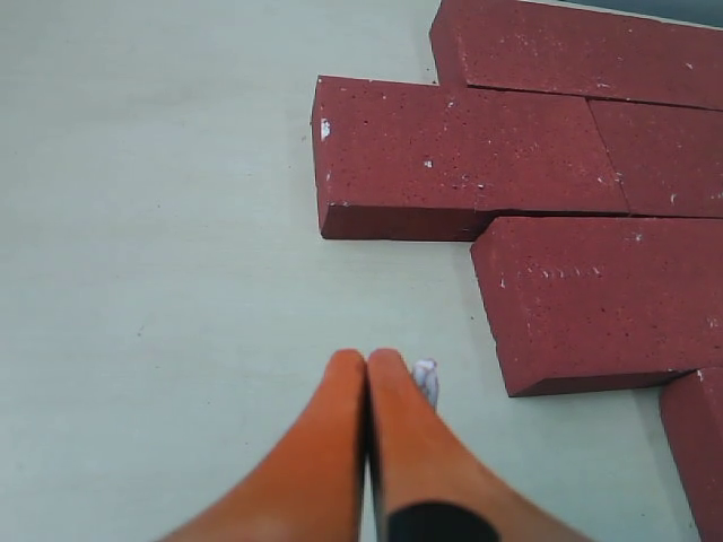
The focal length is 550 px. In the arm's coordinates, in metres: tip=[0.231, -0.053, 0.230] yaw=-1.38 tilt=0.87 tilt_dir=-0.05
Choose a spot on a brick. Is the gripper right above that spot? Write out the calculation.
Brick: pixel (601, 304)
Where the gripper would land: (248, 483)
Offset right in the image ≈ 0.224 m
Offset up in the image ≈ 0.116 m
Image right, in the arm's axes = (cos(yaw), sin(yaw)) = (cos(-1.38), sin(-1.38)) = (0.190, -0.982)
Image up, in the arm's axes = (-sin(yaw), cos(yaw)) = (0.982, 0.190)
Move = offset right · image right + offset up · image up = 0.224 · (0.190, -0.982) + 0.116 · (0.982, 0.190) = (0.156, -0.198) m
Goal = tip + move = (0.231, -0.053) + (0.156, -0.198) = (0.387, -0.251) m
Length of the move = √(0.156² + (-0.198)²) = 0.252 m
Lined up (within 0.02 m)? 0.252 ≥ 0.02, so no
